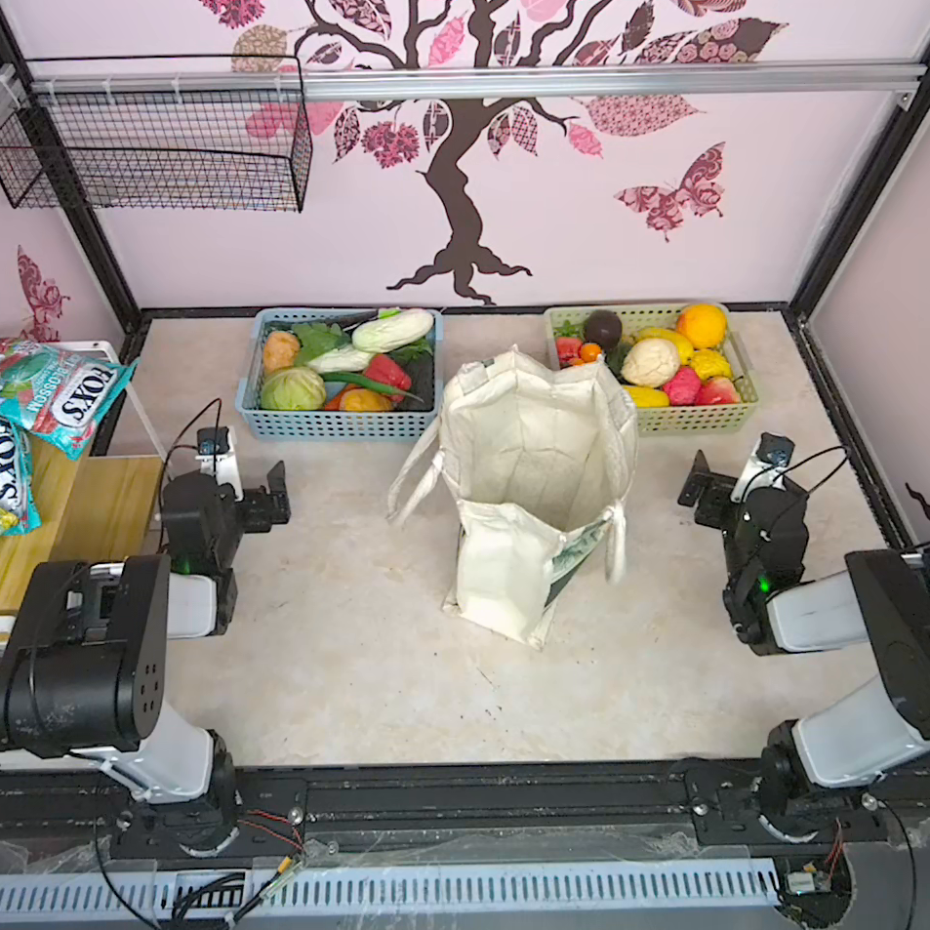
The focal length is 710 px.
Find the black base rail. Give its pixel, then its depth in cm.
(905, 845), 71.1 cm
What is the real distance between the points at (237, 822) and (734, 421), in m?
0.816
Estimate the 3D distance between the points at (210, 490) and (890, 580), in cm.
61.4
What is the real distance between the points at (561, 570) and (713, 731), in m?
0.271
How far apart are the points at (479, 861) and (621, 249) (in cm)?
89.0
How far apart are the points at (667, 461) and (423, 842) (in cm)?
59.0
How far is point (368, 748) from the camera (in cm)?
80.2
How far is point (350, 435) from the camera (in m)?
1.039
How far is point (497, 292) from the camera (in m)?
1.243
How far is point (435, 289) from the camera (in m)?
1.236
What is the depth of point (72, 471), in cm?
64.3
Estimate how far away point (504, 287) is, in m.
1.235
